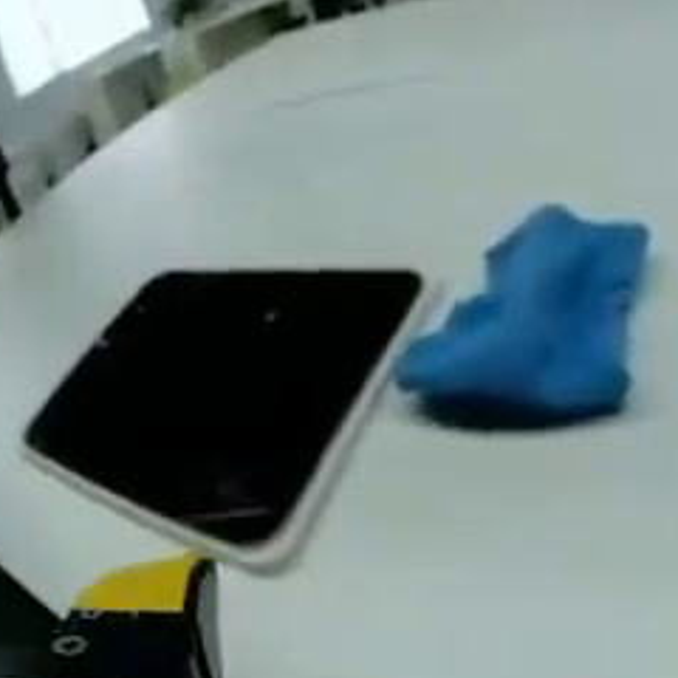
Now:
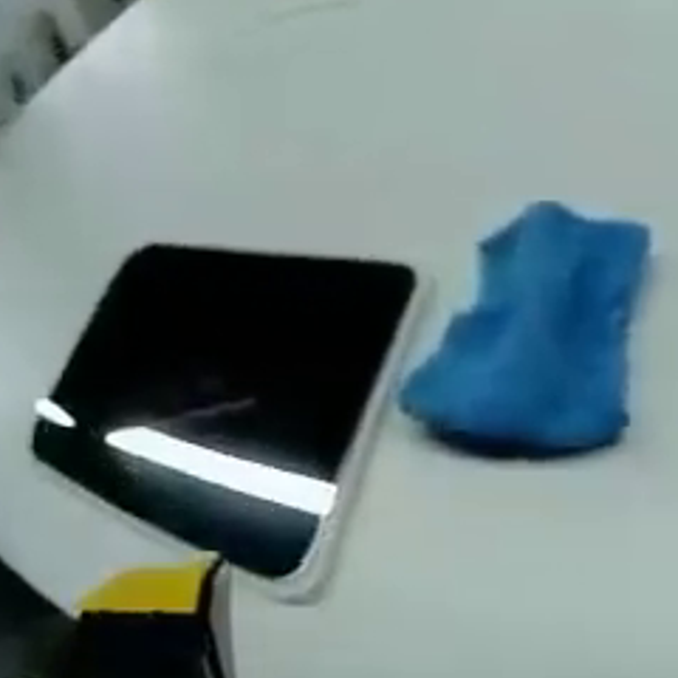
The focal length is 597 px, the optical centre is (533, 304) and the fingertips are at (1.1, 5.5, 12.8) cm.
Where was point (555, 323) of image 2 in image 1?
[553, 297]
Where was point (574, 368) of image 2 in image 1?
[573, 336]
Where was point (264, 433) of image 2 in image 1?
[258, 420]
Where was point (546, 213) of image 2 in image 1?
[549, 215]
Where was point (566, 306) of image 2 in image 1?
[565, 282]
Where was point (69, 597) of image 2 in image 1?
[56, 595]
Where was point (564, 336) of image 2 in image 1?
[562, 308]
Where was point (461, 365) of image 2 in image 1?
[459, 339]
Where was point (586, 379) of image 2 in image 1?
[585, 345]
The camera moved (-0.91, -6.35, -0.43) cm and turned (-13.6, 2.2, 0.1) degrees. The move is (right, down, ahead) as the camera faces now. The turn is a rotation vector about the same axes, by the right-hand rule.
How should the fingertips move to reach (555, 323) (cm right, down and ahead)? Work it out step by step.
Same point in image 1: (553, 297)
Lens distortion: small
Corrected for the turn = (553, 297) rotated by (13.6, -2.2, -0.1) degrees = (530, 152)
Disparity in y = 152 - 323 = -171 px
Pixels from centre = 152 - 304 = -152 px
Depth = (focal length * move down - pixels from centre * move ahead) / disparity = (597 * (-6.35) - (-152) * (-0.43)) / (-171) = (-3790.95 - 65.36) / (-171) = -3856.31 / (-171) = 22.6 cm
Right of the camera = (x - centre x) * depth / focal length = (555 - 533) * 22.6 / 597 = 0.8 cm
Down from the camera = (y - centre y) * depth / focal length = (323 - 304) * 22.6 / 597 = 0.7 cm
Offset = (right, down, depth) - fingertips = (0.8, 0.7, 22.6) - (1.1, 5.5, 12.8) = (-0.3, -4.8, 9.8) cm
Between the fingers? no
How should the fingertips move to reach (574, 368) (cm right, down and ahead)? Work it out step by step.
Same point in image 1: (573, 336)
Lens distortion: small
Corrected for the turn = (573, 336) rotated by (13.6, -2.2, -0.1) degrees = (550, 193)
Disparity in y = 193 - 368 = -175 px
Pixels from centre = 193 - 304 = -111 px
Depth = (focal length * move down - pixels from centre * move ahead) / disparity = (597 * (-6.35) - (-111) * (-0.43)) / (-175) = (-3790.95 - 47.73) / (-175) = -3838.68 / (-175) = 21.9 cm
Right of the camera = (x - centre x) * depth / focal length = (574 - 533) * 21.9 / 597 = 1.5 cm
Down from the camera = (y - centre y) * depth / focal length = (368 - 304) * 21.9 / 597 = 2.3 cm
Offset = (right, down, depth) - fingertips = (1.5, 2.3, 21.9) - (1.1, 5.5, 12.8) = (0.4, -3.2, 9.1) cm
Between the fingers? no
